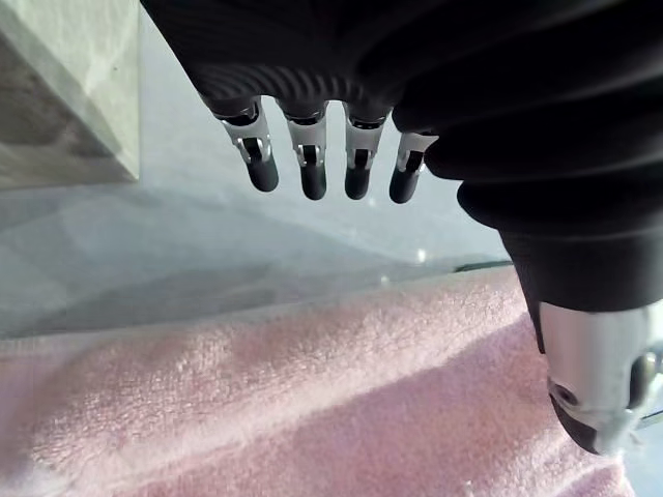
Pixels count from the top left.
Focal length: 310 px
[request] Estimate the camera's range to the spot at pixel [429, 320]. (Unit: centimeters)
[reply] 18.3
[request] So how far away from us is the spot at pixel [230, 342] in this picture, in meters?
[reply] 0.158
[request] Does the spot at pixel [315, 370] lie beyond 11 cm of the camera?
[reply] yep
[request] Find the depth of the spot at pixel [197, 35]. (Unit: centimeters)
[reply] 6.0
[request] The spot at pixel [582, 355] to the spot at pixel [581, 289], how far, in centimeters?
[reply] 2.1
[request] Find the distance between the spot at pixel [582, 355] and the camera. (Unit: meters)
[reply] 0.073
